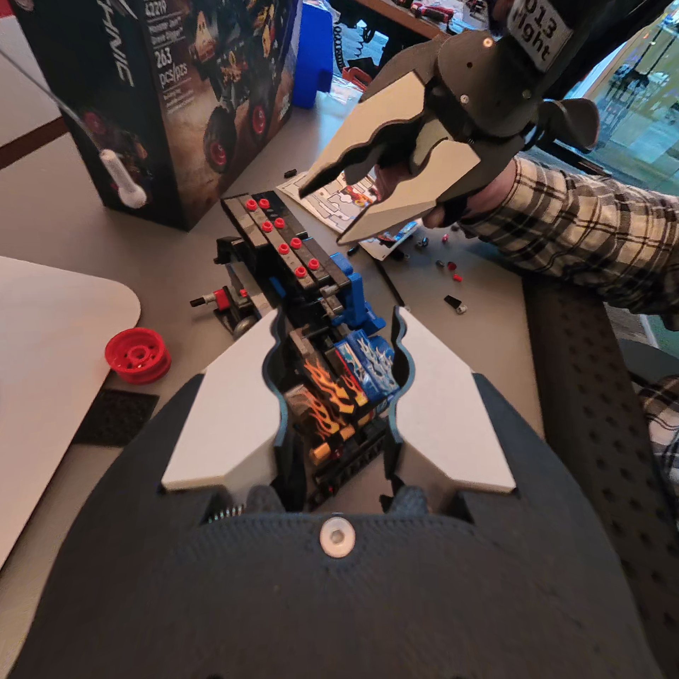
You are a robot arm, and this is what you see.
Prompt: If you measured from the camera, would the point at (612, 162) or the point at (297, 44) be closer?
Response: the point at (297, 44)

Prompt: What is the distance between the camera and the point at (157, 274) in millimetres?
Response: 223 millimetres

Prompt: Range to the point at (117, 367) in millimetres?
Response: 167 millimetres

